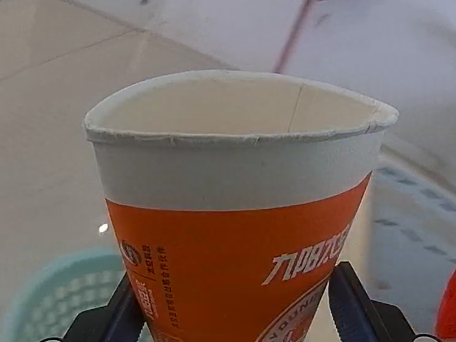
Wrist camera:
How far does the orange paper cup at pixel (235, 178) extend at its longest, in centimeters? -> Around 8.5 cm.
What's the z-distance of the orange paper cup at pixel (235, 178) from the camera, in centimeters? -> Around 6.9 cm.
